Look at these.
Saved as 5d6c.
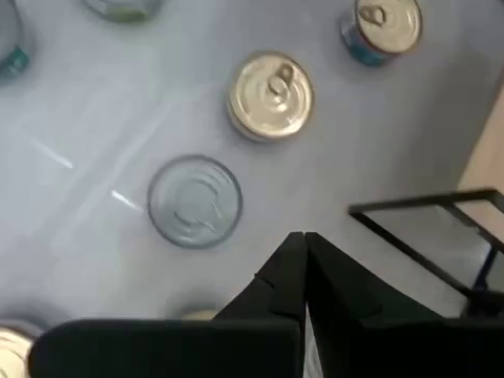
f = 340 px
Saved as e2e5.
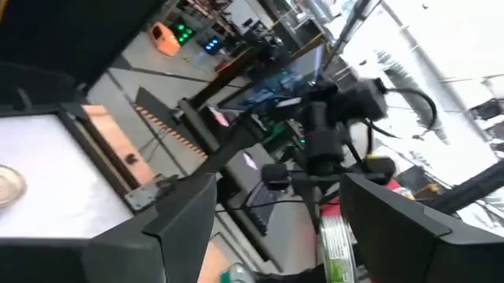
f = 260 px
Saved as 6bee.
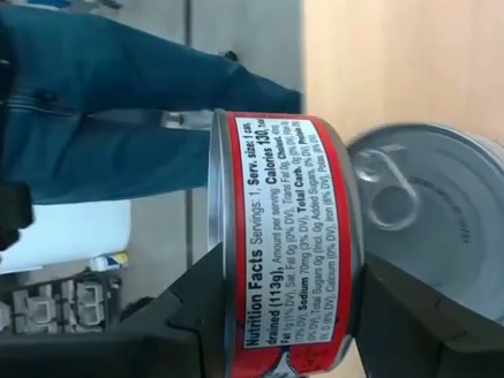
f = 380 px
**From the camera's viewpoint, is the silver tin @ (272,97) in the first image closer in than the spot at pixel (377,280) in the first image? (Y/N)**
N

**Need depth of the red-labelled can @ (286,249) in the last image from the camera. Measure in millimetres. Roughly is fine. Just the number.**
84

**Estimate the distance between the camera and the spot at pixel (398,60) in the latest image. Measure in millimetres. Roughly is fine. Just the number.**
171

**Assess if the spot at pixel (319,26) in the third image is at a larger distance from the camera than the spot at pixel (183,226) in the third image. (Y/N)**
N

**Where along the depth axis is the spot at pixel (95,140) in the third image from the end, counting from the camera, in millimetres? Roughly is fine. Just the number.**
331

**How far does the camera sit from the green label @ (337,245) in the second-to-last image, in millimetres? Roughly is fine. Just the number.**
330

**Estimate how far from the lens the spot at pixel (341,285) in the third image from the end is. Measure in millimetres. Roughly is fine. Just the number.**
69

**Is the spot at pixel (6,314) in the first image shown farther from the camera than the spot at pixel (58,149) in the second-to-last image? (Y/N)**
N

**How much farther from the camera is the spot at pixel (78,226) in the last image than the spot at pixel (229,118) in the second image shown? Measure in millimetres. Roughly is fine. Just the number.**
1451

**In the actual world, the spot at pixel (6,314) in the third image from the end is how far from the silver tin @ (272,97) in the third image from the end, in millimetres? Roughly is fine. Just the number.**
307

